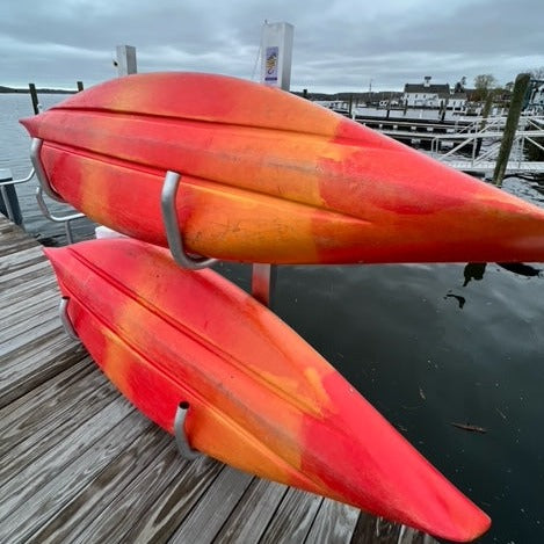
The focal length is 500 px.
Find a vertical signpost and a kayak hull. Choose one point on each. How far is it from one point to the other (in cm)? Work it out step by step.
Vertical signpost: at (280, 80), depth ≈ 256.3 cm
Kayak hull: at (247, 385), depth ≈ 237.9 cm
Difference in the image plane ≈ 154.0 cm
Depth difference = 256.3 - 237.9 = 18.4 cm
Distance = √(difference in the image plane² + depth difference²) = √(154.0² + 18.4²) = 155.1 cm
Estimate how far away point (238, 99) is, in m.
2.318
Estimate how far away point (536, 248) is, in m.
1.755
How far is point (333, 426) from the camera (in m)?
2.161
